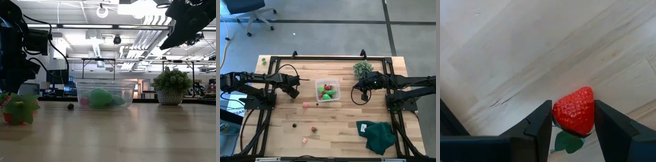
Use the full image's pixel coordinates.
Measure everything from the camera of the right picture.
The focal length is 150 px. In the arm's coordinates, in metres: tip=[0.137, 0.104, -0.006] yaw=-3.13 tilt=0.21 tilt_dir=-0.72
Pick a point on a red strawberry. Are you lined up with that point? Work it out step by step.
Red strawberry: pixel (573, 111)
Where the gripper would land: (575, 107)
Offset right in the picture ≈ 0.000 m
Offset up in the picture ≈ 0.002 m
Picture right, in the arm's axes = (cos(yaw), sin(yaw)) = (cos(-3.13), sin(-3.13)) = (-1.000, -0.012)
Picture up, in the arm's axes = (-sin(yaw), cos(yaw)) = (0.012, -1.000)
Move = offset right × picture right + offset up × picture up = 0.000 × (-1.000, -0.012) + 0.002 × (0.012, -1.000) = (0.000, -0.002) m
Goal = tip + move = (0.137, 0.104) + (0.000, -0.002) = (0.137, 0.102) m
Distance to move = √(0.000² + (-0.002)²) = 0.002 m
Lined up (within 0.02 m)? 0.002 < 0.02, so yes
